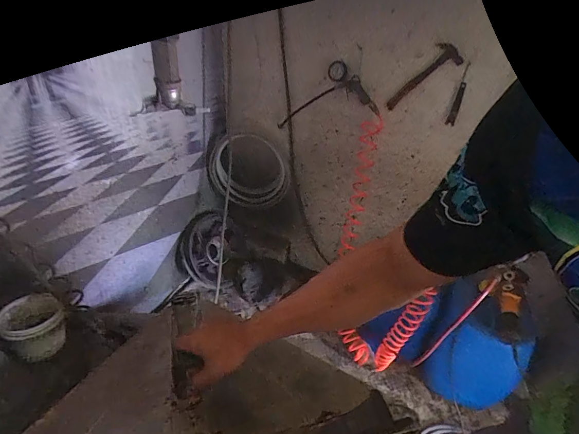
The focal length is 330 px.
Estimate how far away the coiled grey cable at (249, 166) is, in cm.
163.9
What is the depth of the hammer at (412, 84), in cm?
116.8
